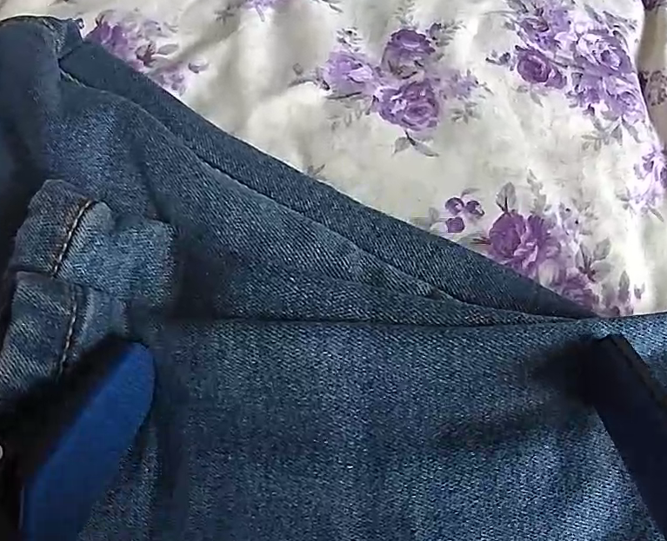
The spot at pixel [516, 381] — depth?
Estimated at 4.3 in.

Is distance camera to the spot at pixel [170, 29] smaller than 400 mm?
Yep

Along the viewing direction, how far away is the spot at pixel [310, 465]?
Its depth is about 4.0 in.

